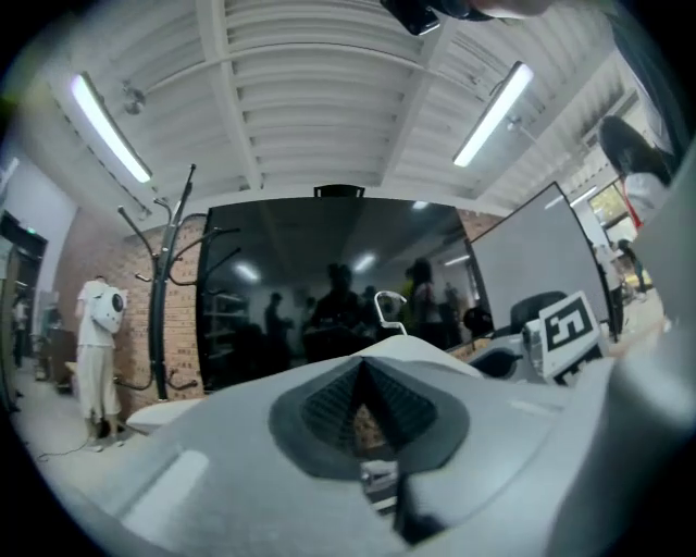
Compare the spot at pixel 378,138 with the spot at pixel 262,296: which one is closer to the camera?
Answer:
The spot at pixel 262,296
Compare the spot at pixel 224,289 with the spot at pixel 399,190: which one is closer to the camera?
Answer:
The spot at pixel 224,289
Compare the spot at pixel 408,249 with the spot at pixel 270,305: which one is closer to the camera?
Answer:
The spot at pixel 270,305
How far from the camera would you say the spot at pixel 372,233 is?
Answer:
61.2 cm
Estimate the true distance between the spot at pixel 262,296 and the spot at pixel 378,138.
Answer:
181.5 cm
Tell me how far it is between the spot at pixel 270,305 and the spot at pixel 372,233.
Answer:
43.8 cm
